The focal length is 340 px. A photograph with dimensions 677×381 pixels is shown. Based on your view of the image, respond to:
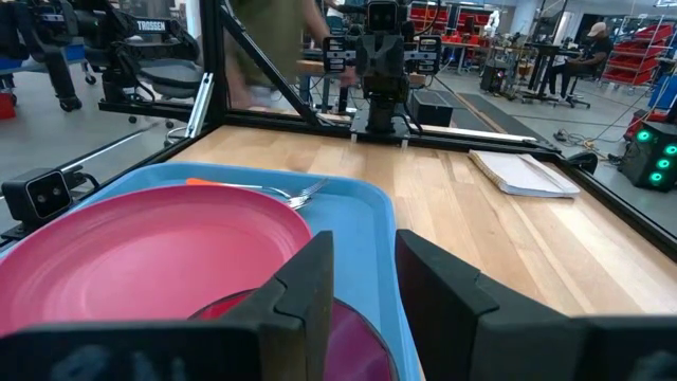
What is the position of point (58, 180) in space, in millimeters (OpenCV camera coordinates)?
(-310, -9, 376)

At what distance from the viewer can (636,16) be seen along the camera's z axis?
13.147 feet

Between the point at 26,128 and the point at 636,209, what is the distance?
12.223ft

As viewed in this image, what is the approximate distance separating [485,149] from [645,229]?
315 mm

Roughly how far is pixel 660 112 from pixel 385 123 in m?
3.936

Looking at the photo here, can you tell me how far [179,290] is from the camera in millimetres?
290

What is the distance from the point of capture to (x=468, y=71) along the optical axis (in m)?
4.976

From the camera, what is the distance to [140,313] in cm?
26.5

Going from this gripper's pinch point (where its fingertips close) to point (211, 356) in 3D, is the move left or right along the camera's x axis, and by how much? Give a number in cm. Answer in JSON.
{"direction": "left", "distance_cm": 2.2}

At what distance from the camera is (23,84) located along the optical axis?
3.752 metres

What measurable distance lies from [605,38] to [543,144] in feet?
15.562

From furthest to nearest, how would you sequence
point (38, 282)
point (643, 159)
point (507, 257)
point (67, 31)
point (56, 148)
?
point (643, 159) → point (56, 148) → point (67, 31) → point (507, 257) → point (38, 282)

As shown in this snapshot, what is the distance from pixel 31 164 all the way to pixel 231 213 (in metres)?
2.599

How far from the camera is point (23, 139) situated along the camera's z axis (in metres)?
2.533

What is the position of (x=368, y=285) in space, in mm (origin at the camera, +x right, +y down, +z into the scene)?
(30, 93, 330)

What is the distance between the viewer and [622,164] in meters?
3.096

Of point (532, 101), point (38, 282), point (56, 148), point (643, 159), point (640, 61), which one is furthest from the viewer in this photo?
point (532, 101)

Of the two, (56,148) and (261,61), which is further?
(56,148)

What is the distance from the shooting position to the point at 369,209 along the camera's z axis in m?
0.473

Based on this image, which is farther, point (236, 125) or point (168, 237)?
point (236, 125)

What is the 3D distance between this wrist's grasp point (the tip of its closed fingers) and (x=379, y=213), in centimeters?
34.0

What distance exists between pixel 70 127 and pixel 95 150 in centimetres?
79.2

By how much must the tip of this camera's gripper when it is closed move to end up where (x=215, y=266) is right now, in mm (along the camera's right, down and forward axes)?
(-126, 54, 212)

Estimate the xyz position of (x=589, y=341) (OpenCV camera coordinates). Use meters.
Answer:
(0.027, 0.017, 0.037)

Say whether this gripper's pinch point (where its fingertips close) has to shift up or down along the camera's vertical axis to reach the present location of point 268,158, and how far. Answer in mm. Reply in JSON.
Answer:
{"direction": "up", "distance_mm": 73}

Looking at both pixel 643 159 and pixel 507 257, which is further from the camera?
pixel 643 159

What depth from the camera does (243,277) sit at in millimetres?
310
